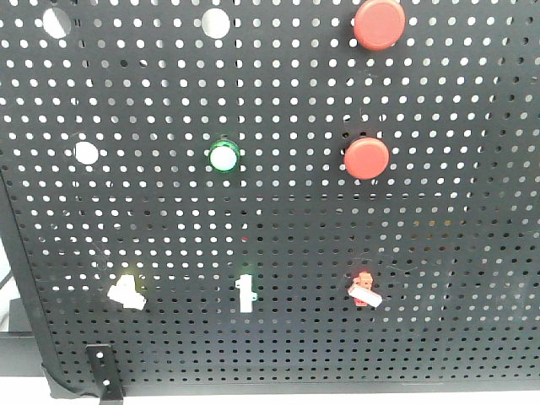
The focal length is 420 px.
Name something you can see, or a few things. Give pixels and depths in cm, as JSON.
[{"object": "black perforated pegboard panel", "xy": [224, 196], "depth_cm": 40.3}]
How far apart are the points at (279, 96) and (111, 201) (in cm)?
19.2
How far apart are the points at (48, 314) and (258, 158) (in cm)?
30.4
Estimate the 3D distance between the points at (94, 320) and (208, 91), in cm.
30.0
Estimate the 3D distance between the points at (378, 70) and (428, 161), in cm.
10.1
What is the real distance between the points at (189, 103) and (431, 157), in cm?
22.9
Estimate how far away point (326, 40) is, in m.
0.342
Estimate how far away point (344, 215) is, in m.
0.412
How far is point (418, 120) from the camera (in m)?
0.374
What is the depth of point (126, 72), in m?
0.351
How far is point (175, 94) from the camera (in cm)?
35.9
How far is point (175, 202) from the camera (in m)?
0.404
